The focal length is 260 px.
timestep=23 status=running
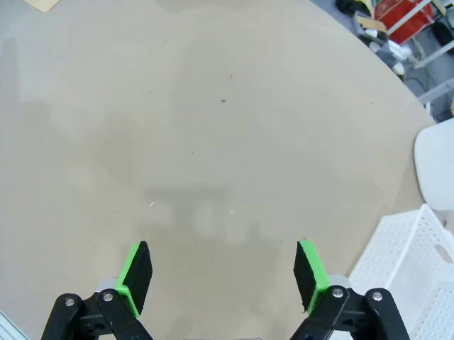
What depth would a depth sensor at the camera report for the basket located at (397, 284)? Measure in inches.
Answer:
10.9 in
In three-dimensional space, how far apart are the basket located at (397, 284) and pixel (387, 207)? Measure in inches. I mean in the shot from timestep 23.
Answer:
4.4 in
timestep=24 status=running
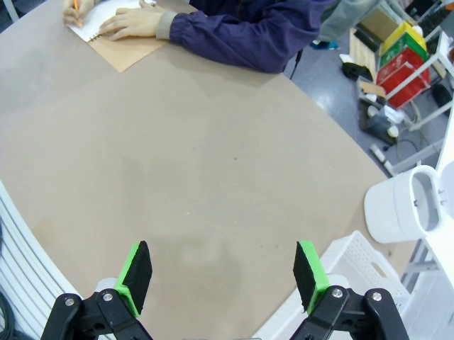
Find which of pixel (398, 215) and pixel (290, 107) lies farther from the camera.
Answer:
pixel (290, 107)
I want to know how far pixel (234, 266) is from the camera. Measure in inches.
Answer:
16.0 in
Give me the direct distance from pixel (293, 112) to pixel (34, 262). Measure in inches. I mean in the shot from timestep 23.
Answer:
13.1 in
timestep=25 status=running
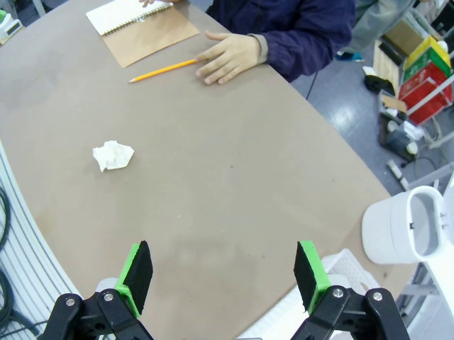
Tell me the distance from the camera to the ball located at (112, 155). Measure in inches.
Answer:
17.2 in
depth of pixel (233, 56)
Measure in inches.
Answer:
19.5 in
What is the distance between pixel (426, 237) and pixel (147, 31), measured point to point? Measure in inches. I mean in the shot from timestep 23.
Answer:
16.6 in
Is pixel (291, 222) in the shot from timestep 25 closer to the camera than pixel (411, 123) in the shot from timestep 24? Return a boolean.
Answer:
true
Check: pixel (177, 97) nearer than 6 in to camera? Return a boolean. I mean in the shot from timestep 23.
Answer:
false
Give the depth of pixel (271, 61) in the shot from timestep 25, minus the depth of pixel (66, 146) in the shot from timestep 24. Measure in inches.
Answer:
5.4 in
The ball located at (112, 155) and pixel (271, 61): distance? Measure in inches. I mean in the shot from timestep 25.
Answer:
15.6 in
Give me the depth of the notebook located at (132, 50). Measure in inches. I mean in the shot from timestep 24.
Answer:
19.2 in
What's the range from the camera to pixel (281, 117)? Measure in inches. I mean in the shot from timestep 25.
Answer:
20.3 in
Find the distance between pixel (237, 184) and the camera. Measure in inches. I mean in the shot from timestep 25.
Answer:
18.1 in
